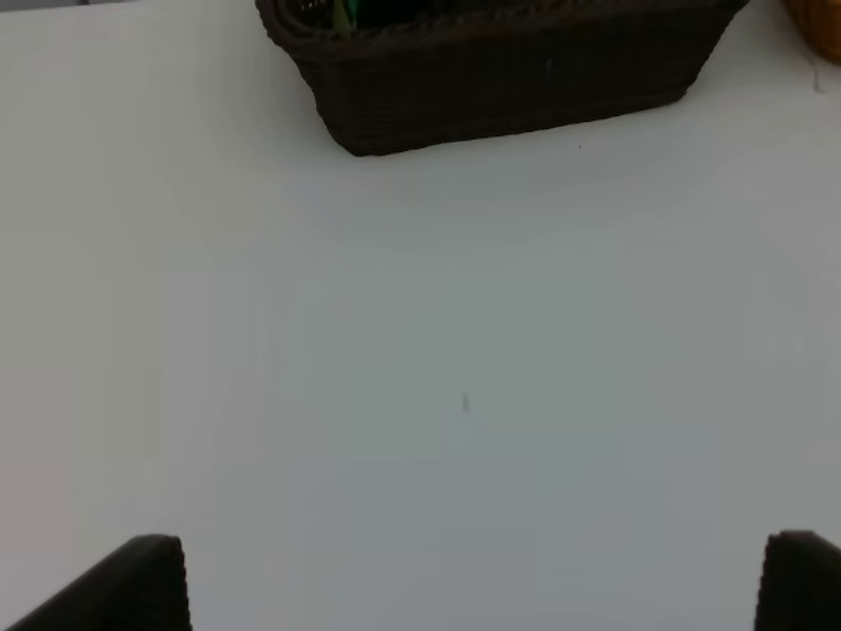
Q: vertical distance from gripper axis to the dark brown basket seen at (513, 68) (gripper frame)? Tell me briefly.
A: Approximately 2.7 centimeters up.
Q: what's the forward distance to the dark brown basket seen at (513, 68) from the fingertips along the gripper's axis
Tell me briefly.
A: Roughly 43.3 centimeters ahead of the tips.
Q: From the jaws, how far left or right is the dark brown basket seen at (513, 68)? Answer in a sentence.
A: It comes to 3.7 centimeters right.
